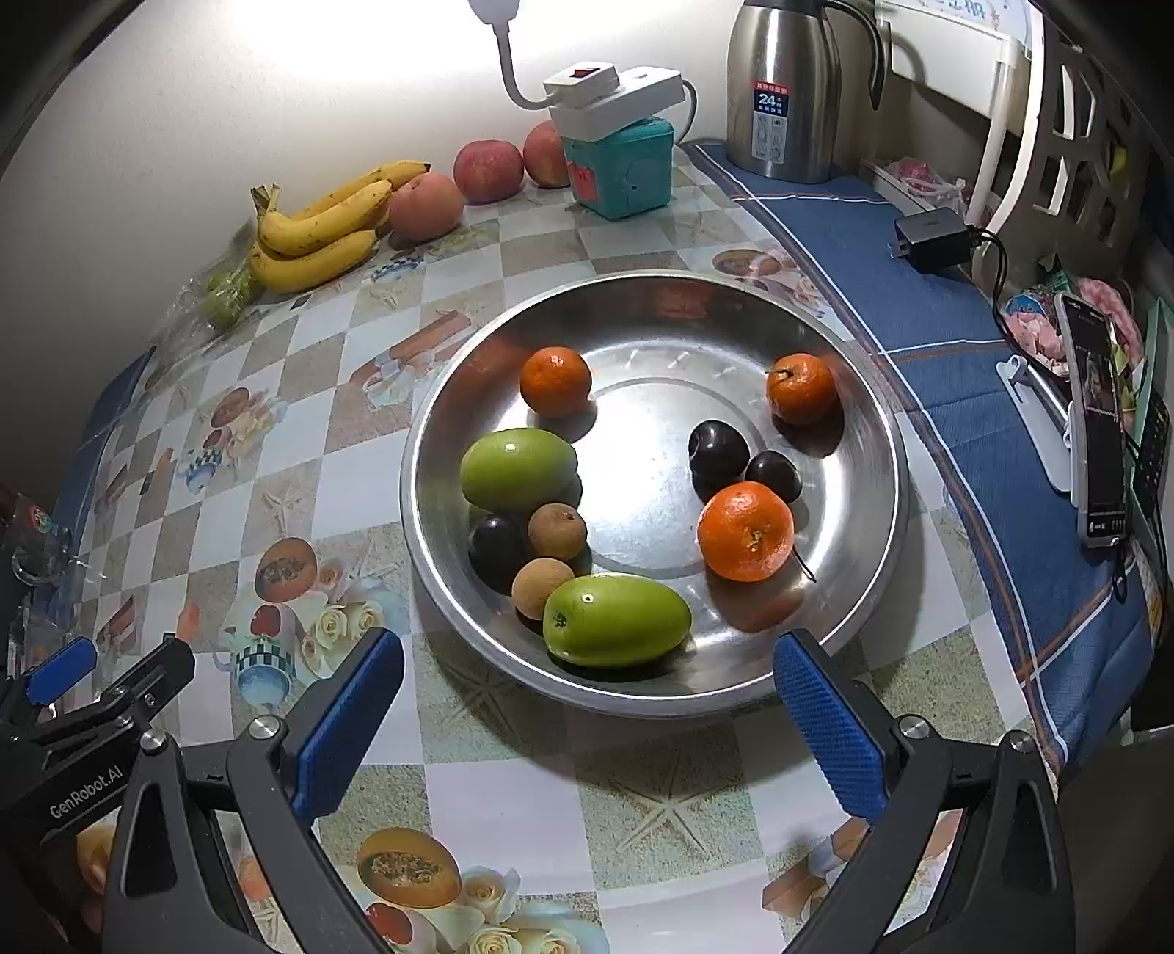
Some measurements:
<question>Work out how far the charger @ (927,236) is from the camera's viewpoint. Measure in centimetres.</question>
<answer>24.5</answer>
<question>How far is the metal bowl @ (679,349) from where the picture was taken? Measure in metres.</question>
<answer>0.249</answer>
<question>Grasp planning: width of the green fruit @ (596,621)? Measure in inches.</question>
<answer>1.3</answer>
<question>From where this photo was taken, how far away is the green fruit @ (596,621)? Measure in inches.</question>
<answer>6.0</answer>
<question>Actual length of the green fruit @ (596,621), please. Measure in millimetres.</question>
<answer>56</answer>
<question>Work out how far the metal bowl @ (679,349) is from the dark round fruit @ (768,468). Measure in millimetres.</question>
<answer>100</answer>
